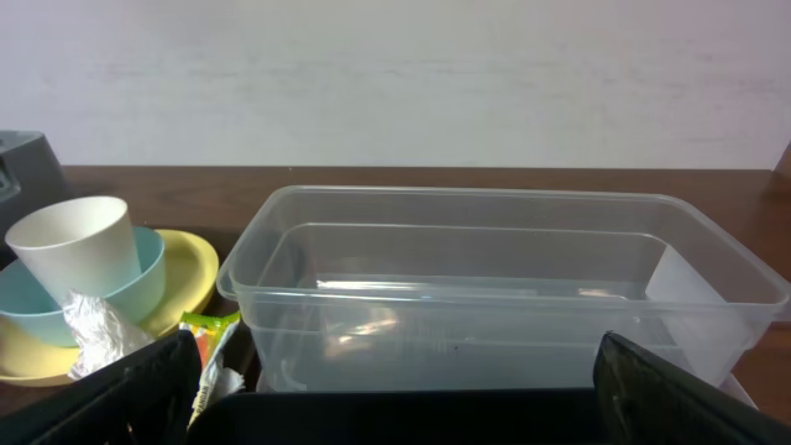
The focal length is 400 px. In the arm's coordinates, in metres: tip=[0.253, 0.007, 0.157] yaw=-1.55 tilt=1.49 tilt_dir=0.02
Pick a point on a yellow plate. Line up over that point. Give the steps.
Yellow plate: at (37, 364)
Spot straight below the gripper: below the image
Error right in the image ~ -0.266 m
Error up in the image ~ 0.135 m
Image right, in the arm's axes = (cos(yaw), sin(yaw)) = (cos(-1.55), sin(-1.55)) = (0.021, -1.000)
Image up, in the arm's axes = (-sin(yaw), cos(yaw)) = (1.000, 0.021)
Move = error right * image right + error up * image up = -0.266 * (0.021, -1.000) + 0.135 * (1.000, 0.021) = (0.129, 0.269) m
Goal = tip + move = (0.253, 0.007) + (0.129, 0.269) = (0.382, 0.276) m
Length of the move = sqrt(0.129**2 + 0.269**2) = 0.298 m
Lined up already (within 0.02 m)? 0.298 >= 0.02, so no
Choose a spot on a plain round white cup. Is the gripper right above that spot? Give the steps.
Plain round white cup: at (67, 265)
Spot straight below the gripper: below the image
Error right in the image ~ -0.236 m
Error up in the image ~ 0.164 m
Image right, in the arm's axes = (cos(yaw), sin(yaw)) = (cos(-1.55), sin(-1.55)) = (0.021, -1.000)
Image up, in the arm's axes = (-sin(yaw), cos(yaw)) = (1.000, 0.021)
Move = error right * image right + error up * image up = -0.236 * (0.021, -1.000) + 0.164 * (1.000, 0.021) = (0.159, 0.239) m
Goal = tip + move = (0.253, 0.007) + (0.159, 0.239) = (0.412, 0.246) m
Length of the move = sqrt(0.159**2 + 0.239**2) = 0.287 m
Lined up (within 0.02 m)? 0.287 >= 0.02, so no
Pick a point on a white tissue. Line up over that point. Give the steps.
White tissue: at (108, 338)
Spot straight below the gripper: below the image
Error right in the image ~ -0.182 m
Error up in the image ~ 0.113 m
Image right, in the arm's axes = (cos(yaw), sin(yaw)) = (cos(-1.55), sin(-1.55)) = (0.021, -1.000)
Image up, in the arm's axes = (-sin(yaw), cos(yaw)) = (1.000, 0.021)
Move = error right * image right + error up * image up = -0.182 * (0.021, -1.000) + 0.113 * (1.000, 0.021) = (0.109, 0.184) m
Goal = tip + move = (0.253, 0.007) + (0.109, 0.184) = (0.362, 0.191) m
Length of the move = sqrt(0.109**2 + 0.184**2) = 0.214 m
Lined up already (within 0.02 m)? 0.214 >= 0.02, so no
